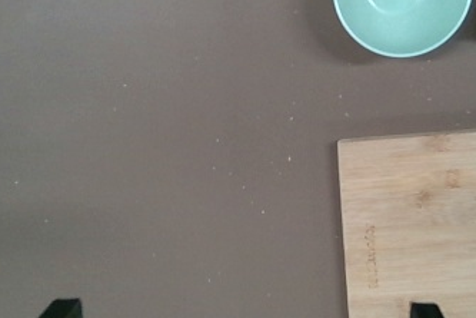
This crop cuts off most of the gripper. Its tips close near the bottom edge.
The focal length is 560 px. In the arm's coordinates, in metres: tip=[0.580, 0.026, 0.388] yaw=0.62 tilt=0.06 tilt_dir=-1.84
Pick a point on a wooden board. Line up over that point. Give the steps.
Wooden board: pixel (460, 222)
Where the gripper would land: (291, 113)
Error right in the image ~ 0.168 m
Error up in the image ~ -0.109 m
Image right, in the arm's axes = (cos(yaw), sin(yaw)) = (cos(0.62), sin(0.62)) = (0.814, 0.581)
Image up, in the arm's axes = (-sin(yaw), cos(yaw)) = (-0.581, 0.814)
Move = error right * image right + error up * image up = 0.168 * (0.814, 0.581) + (-0.109) * (-0.581, 0.814) = (0.200, 0.009) m
Goal = tip + move = (0.580, 0.026) + (0.200, 0.009) = (0.780, 0.035) m
Distance to move = sqrt(0.200**2 + 0.009**2) = 0.200 m
Lined up before moving (within 0.02 m)? 0.200 >= 0.02, so no
